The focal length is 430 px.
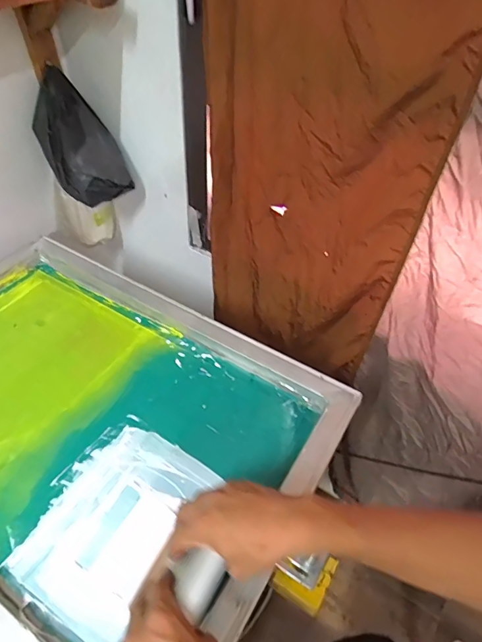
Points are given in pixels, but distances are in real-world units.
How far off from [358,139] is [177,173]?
38.6cm

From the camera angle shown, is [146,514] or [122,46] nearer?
[146,514]

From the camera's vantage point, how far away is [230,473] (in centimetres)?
55.0

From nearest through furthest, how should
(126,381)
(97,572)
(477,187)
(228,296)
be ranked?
1. (97,572)
2. (477,187)
3. (126,381)
4. (228,296)

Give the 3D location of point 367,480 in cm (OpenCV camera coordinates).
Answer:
(32.9, 41.6, 111.1)

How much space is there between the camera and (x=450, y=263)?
62.2 centimetres

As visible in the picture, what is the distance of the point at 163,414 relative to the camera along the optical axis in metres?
0.601

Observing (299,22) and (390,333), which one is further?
(390,333)

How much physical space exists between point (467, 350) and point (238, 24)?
1.955ft

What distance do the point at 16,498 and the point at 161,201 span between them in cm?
64.7

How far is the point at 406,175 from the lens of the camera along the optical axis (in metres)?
0.608

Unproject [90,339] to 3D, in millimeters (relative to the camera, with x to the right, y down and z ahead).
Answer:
(-243, 30, 687)

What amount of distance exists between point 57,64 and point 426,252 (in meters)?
0.738

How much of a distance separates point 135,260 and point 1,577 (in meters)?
0.826

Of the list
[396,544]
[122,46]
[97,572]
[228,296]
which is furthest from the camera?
[228,296]

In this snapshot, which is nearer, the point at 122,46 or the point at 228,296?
the point at 122,46

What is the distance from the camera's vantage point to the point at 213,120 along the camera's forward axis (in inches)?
27.99

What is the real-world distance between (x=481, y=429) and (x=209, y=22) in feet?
2.551

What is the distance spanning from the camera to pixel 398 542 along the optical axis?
0.362 m

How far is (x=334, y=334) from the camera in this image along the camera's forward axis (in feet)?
2.865

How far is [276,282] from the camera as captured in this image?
35.31 inches

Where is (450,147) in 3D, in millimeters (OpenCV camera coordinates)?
(269, -224, 549)

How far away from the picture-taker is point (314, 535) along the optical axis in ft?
1.173
